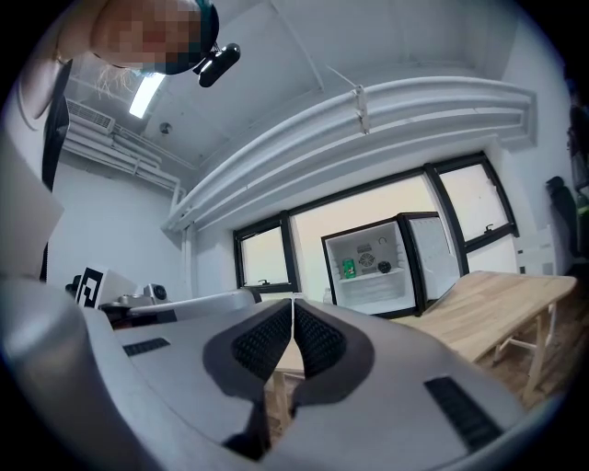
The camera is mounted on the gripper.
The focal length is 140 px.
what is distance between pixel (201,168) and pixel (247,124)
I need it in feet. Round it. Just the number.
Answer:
4
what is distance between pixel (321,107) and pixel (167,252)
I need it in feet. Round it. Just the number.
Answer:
9
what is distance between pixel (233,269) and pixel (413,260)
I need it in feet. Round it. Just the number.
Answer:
6
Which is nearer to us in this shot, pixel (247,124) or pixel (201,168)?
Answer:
pixel (247,124)
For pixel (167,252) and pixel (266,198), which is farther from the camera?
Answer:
pixel (167,252)
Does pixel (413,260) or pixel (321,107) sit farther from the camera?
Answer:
pixel (321,107)
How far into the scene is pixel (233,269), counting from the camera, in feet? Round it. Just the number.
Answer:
6
